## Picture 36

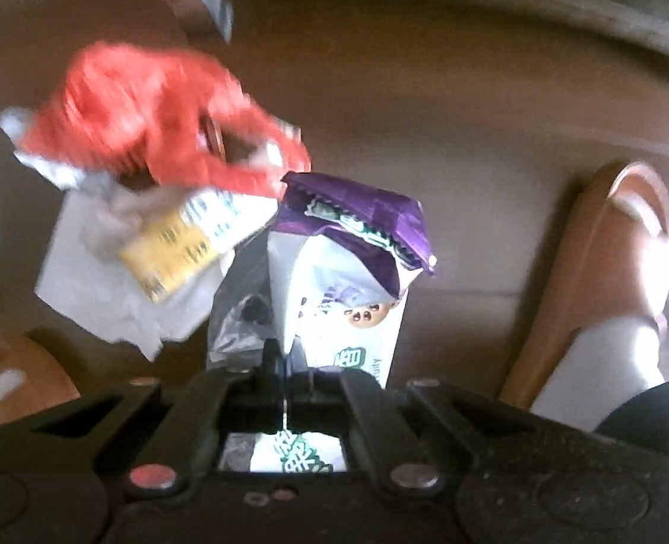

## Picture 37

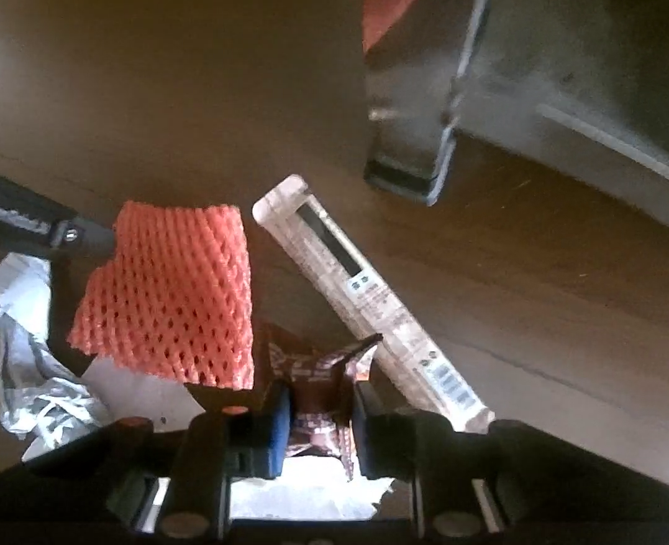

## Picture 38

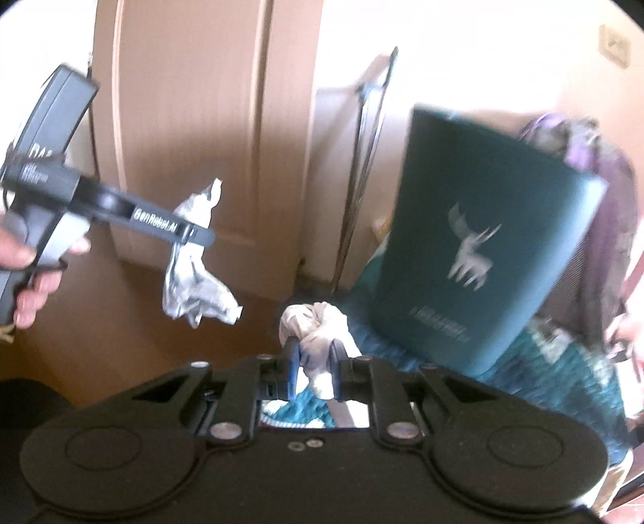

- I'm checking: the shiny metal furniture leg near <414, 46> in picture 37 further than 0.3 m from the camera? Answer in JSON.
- {"value": false}
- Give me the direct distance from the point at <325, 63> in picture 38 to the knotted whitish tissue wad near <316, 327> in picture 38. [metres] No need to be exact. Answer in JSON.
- {"value_m": 0.76}
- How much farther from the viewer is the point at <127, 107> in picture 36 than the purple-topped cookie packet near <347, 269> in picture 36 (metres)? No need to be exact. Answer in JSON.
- {"value_m": 0.14}
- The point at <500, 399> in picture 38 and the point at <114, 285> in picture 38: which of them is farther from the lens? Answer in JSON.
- {"value": "point at <114, 285> in picture 38"}
